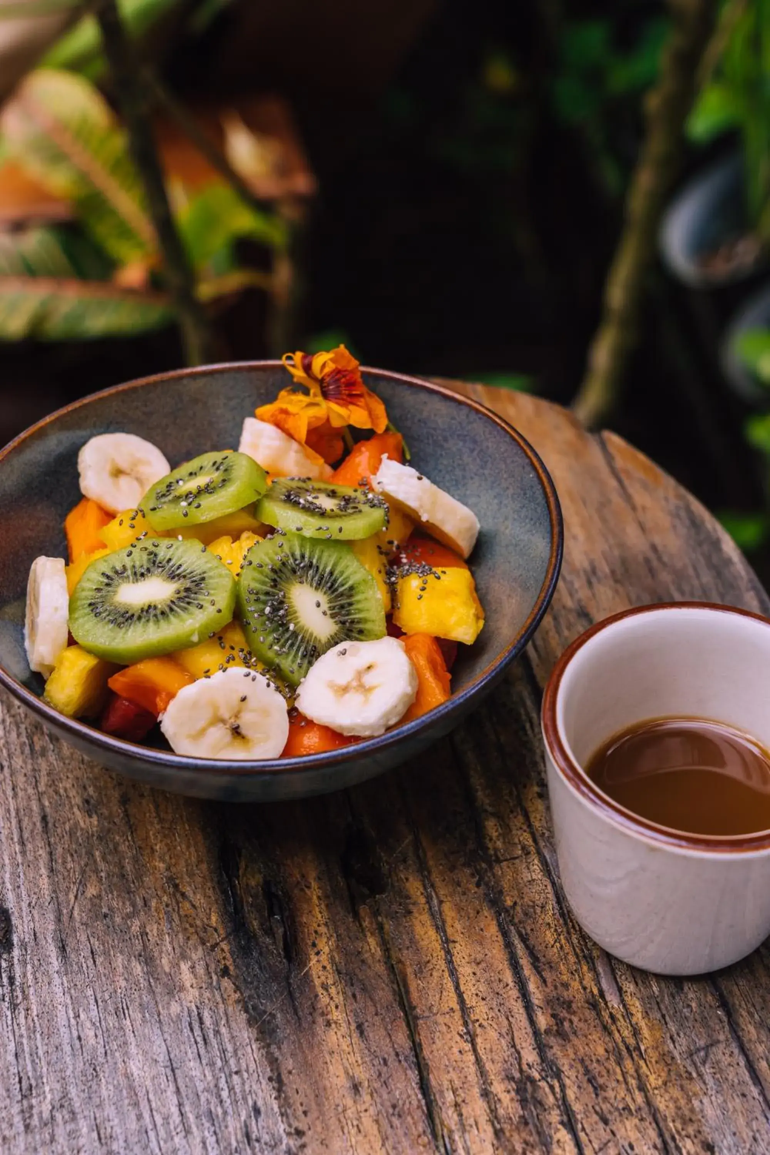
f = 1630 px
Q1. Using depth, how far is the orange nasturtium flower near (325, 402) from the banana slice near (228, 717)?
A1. 11.4 cm

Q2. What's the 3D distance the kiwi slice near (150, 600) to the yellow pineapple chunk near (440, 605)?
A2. 8.3 cm

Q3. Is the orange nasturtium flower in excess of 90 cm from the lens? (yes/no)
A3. no

